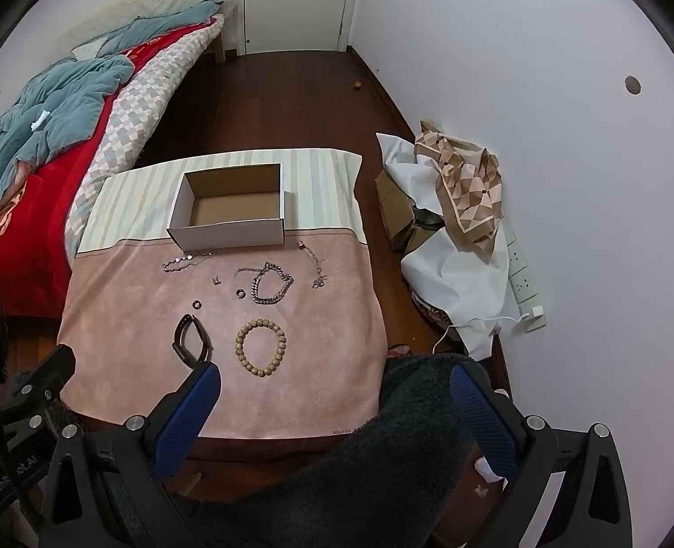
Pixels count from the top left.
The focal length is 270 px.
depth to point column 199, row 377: 8.8 centimeters
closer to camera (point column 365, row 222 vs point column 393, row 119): point column 365, row 222
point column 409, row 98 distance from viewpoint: 117.1 centimeters
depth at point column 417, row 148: 91.0 centimeters
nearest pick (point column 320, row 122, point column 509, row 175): point column 509, row 175
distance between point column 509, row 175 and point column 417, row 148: 36.1 centimeters
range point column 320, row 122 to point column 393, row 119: 42.8 centimeters
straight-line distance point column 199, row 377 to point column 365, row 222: 99.5 centimeters
